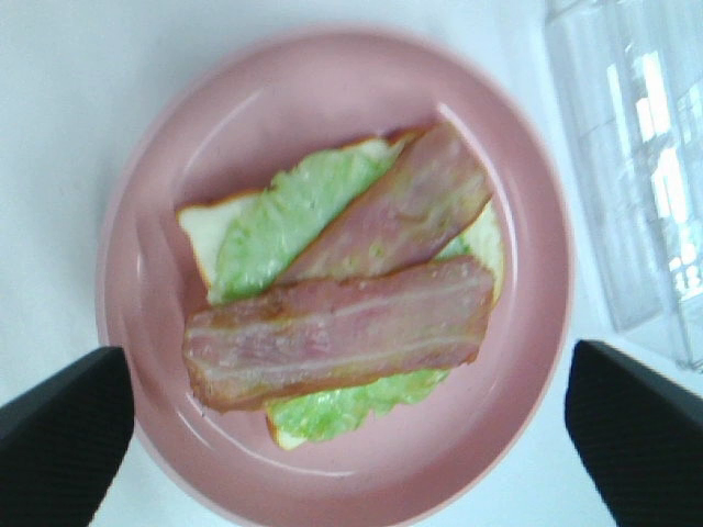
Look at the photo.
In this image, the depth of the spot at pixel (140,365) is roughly 21 centimeters.
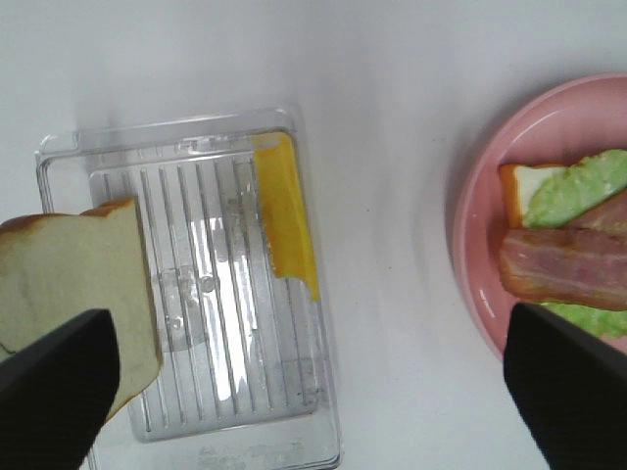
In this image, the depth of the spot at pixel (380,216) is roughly 31 centimeters.
